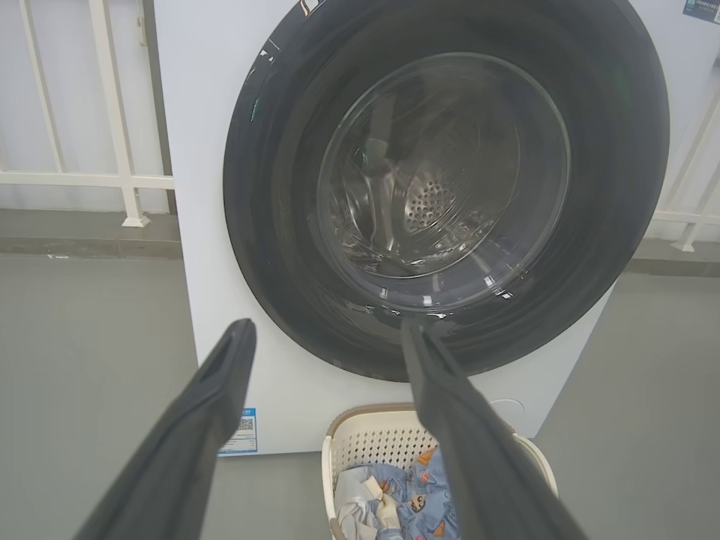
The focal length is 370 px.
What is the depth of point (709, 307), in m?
1.204
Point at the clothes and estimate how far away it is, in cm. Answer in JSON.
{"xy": [415, 496], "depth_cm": 52.7}
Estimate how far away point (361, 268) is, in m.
0.479
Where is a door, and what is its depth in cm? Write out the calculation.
Position in the image: (279, 226)
Opposite edges: (223, 190), (659, 190)
Size in pixels = 659 - 223 = 436 px
Actual size ≈ 46.0 cm
Distance from the camera = focal length * actual size / size in pixels = 370 * 46.0 / 436 = 39.0 cm
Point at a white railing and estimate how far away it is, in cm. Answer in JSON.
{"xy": [9, 177], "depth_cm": 103.9}
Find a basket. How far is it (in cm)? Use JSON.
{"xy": [362, 449], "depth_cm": 57.2}
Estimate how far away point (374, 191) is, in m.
0.449
